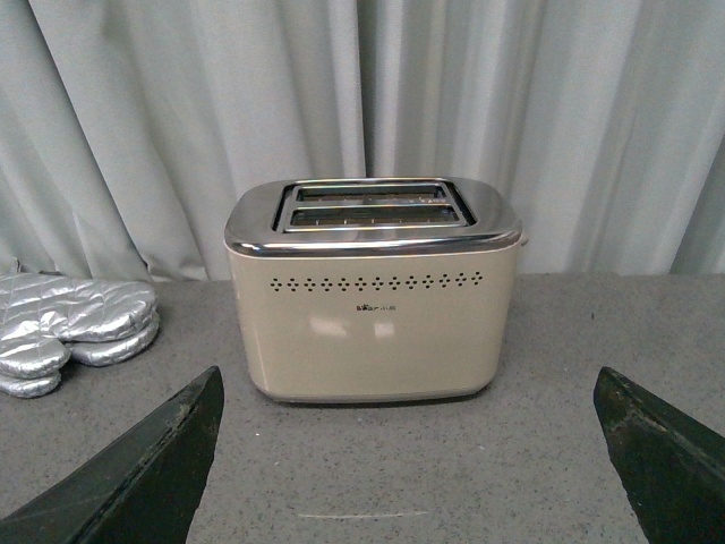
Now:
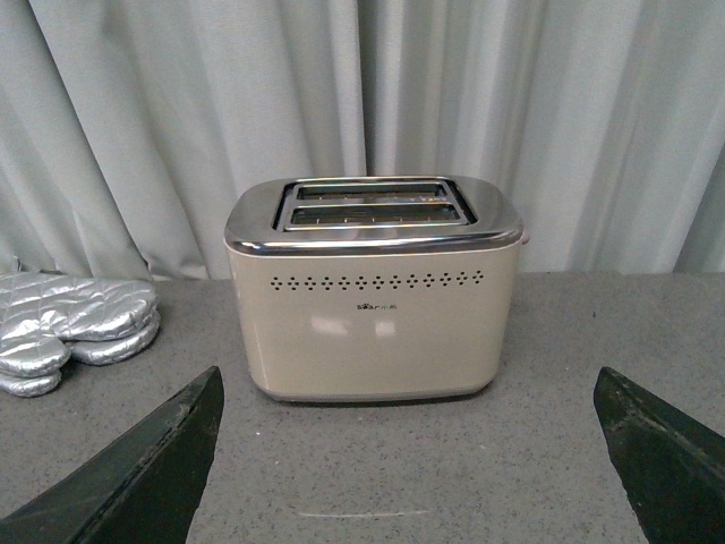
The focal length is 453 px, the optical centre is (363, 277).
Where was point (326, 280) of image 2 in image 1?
[326, 281]
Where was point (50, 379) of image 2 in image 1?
[49, 380]
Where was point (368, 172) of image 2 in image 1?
[368, 174]
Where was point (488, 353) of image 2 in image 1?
[487, 354]
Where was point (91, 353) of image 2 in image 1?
[90, 354]
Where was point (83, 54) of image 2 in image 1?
[83, 56]
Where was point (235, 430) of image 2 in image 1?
[234, 431]
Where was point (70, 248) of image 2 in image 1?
[70, 249]
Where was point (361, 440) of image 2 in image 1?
[361, 441]
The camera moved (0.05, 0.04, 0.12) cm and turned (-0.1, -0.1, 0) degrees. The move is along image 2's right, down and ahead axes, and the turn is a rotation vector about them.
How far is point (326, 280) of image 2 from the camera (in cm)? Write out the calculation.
Same point in image 1: (326, 281)
Lens distortion: small
Without the rotation = (326, 281) rotated by (0.1, 0.1, 0) degrees = (327, 280)
Shift in x = 327 - 326 = 1 px, too small to triangulate
Depth ~ 35.5 cm
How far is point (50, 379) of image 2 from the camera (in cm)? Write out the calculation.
Same point in image 1: (49, 380)
Lens distortion: small
Without the rotation = (49, 380) rotated by (0.1, 0.1, 0) degrees = (50, 379)
Shift in x = 50 - 50 = 0 px, too small to triangulate
Depth ~ 45.7 cm
